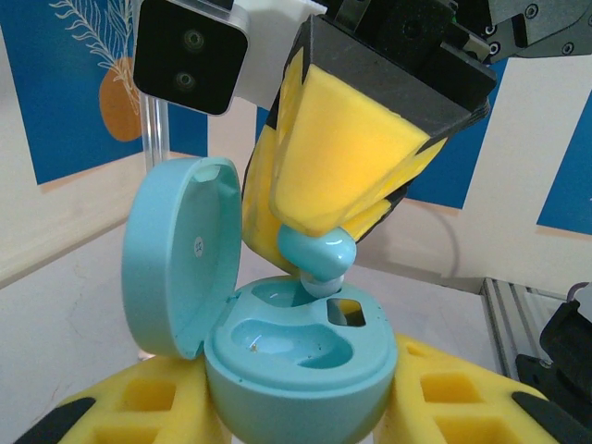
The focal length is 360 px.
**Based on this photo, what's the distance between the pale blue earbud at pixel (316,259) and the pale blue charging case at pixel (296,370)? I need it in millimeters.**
29

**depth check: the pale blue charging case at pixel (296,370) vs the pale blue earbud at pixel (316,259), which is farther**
pale blue earbud

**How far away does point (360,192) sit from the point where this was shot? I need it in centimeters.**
8.5

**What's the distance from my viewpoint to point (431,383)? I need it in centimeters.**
7.0

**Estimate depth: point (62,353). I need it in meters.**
0.440

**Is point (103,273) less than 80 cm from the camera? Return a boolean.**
true

